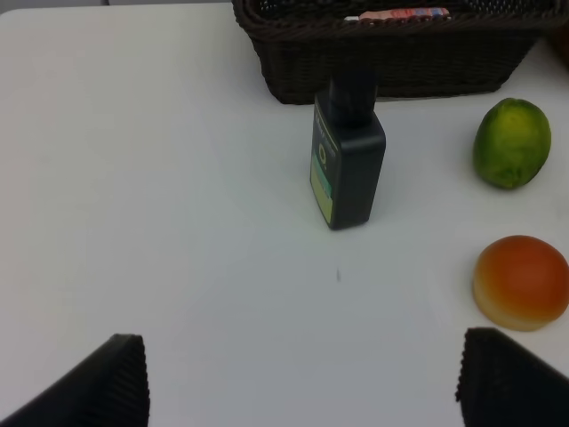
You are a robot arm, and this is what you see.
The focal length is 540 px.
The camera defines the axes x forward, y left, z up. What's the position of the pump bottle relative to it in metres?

0.352, -0.038, 0.042

